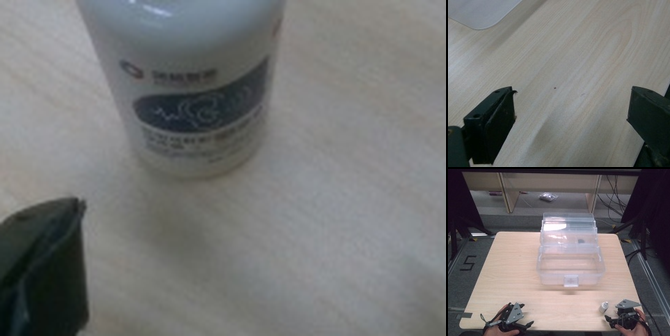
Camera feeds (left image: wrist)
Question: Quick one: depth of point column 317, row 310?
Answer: Looks like 115 millimetres.

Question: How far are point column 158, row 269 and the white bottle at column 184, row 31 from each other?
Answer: ~57 millimetres

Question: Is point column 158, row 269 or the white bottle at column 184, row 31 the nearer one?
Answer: The white bottle at column 184, row 31 is nearer the lens.

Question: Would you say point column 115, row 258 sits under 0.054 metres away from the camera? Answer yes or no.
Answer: no

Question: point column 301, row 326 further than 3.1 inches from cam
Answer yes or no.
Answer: yes

